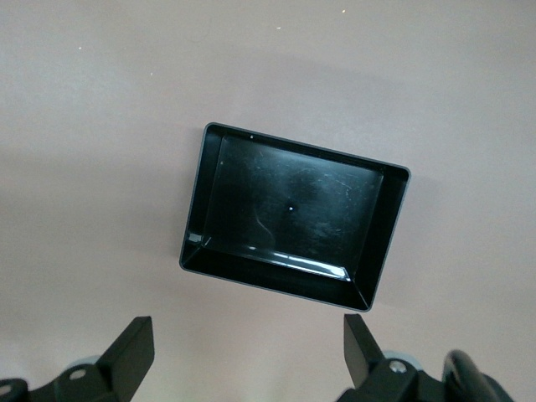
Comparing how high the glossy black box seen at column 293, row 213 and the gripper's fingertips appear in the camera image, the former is higher.
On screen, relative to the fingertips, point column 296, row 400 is lower.
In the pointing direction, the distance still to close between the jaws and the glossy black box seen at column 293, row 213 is 442 millimetres.
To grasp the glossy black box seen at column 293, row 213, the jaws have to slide right.
